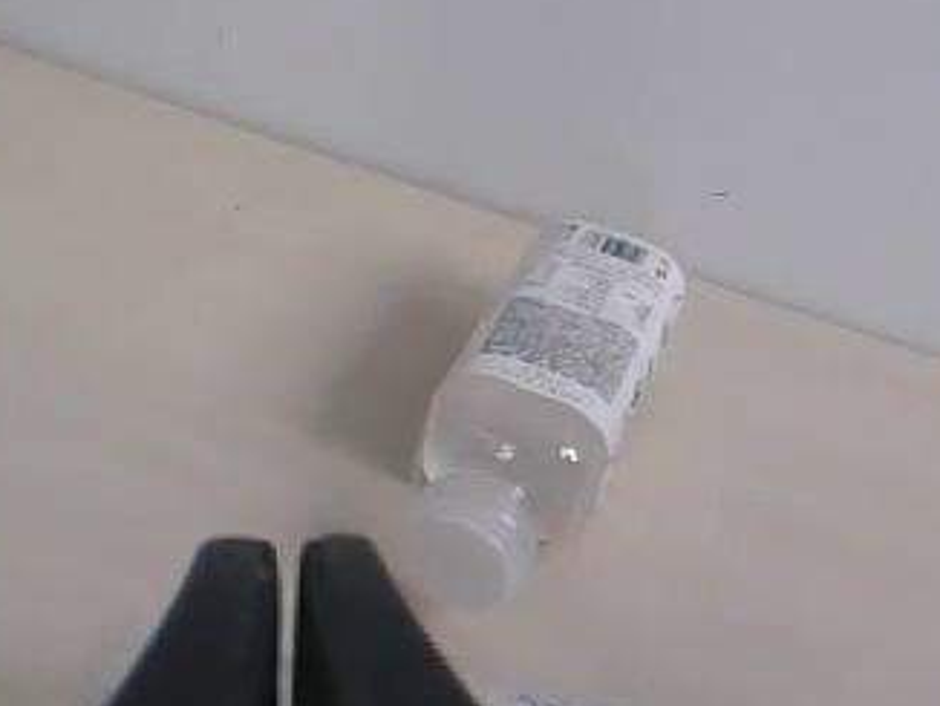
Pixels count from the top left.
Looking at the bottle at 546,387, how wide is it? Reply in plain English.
In reality, the bottle at 546,387 is 6.0 cm wide.
